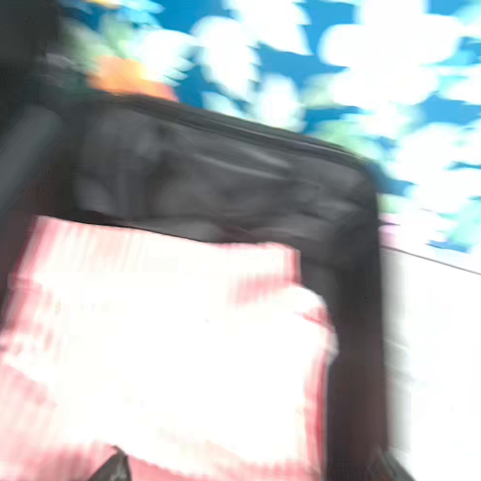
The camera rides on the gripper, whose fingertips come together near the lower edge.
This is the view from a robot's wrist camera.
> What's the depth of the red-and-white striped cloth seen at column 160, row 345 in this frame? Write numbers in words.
Twenty-nine centimetres.
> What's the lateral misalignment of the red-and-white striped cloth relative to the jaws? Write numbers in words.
Left by eight centimetres.
